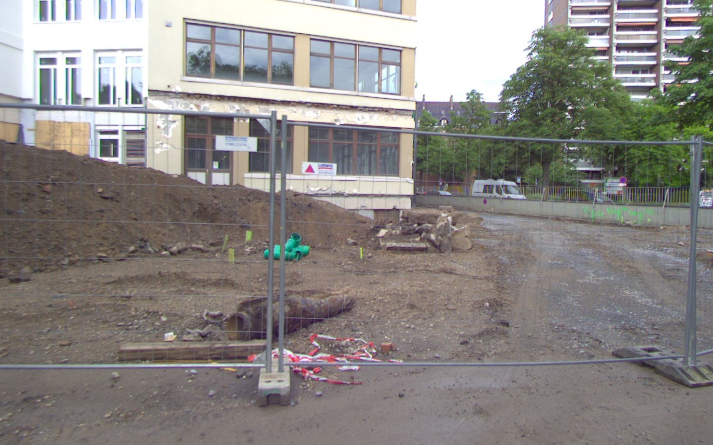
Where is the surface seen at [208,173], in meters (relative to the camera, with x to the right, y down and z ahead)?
(-6.97, -2.26, 22.67)

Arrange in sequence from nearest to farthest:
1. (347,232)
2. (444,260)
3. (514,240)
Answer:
1. (444,260)
2. (347,232)
3. (514,240)

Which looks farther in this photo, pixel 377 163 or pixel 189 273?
pixel 377 163

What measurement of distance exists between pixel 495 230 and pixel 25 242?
15.5 meters

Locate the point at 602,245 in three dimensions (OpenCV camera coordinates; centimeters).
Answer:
(734, 65, 1424)

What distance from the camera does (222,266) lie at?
8.68m

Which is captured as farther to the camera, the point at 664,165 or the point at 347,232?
the point at 664,165

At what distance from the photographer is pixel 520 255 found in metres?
11.8

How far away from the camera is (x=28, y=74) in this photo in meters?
27.9

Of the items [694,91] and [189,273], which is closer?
[189,273]

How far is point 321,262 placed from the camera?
934 cm

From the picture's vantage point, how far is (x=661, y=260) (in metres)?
11.2

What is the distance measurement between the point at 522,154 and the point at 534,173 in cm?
3337

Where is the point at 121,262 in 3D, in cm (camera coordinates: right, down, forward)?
(-415, 68, 859)

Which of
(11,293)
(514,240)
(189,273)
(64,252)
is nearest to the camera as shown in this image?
(11,293)

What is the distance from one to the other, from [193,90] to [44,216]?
46.8 ft

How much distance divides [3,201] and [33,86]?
952 inches

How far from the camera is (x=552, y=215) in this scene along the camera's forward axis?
2816cm

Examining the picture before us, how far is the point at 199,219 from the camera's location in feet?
41.3

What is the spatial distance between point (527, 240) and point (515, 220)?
10956 mm

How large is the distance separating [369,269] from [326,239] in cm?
423

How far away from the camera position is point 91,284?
23.0 feet

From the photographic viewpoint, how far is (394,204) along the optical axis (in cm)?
2564
